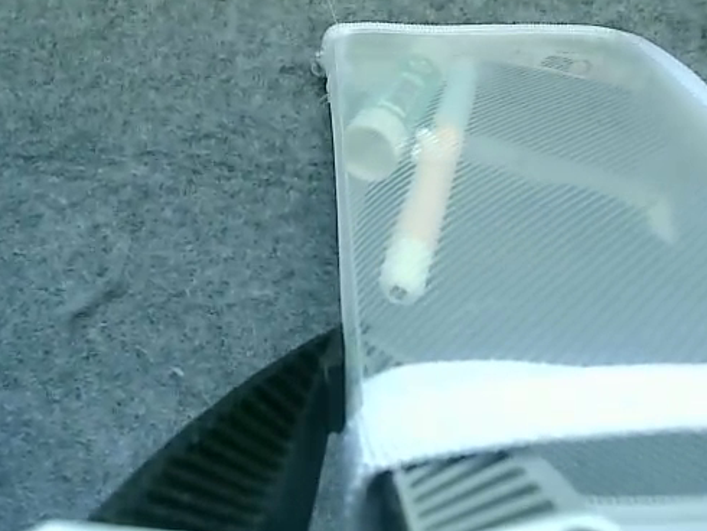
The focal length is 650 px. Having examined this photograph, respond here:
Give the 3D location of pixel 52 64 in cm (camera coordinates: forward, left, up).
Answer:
(27.9, 12.8, 8.6)

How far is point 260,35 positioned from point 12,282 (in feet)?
0.484

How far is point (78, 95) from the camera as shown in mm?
278

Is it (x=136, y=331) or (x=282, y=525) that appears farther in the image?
(x=136, y=331)

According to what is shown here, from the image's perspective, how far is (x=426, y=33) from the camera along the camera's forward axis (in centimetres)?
26.6

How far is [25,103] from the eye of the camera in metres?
0.279

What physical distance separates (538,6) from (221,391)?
207 mm

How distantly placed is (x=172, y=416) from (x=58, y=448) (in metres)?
0.050

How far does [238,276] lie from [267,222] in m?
0.025

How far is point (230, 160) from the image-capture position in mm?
274

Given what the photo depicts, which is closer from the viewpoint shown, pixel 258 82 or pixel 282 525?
pixel 282 525

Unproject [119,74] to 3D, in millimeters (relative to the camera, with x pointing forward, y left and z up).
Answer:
(277, 99, 81)

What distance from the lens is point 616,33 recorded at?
26.5cm

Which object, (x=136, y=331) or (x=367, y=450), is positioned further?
(x=136, y=331)

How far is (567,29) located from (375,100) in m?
0.087

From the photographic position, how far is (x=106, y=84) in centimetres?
27.7

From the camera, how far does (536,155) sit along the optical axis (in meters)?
0.238

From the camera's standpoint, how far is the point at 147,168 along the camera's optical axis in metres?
0.276

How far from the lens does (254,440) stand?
0.347 ft

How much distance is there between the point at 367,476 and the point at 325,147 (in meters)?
0.191

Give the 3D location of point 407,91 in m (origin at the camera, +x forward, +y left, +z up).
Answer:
(0.252, -0.021, 0.068)
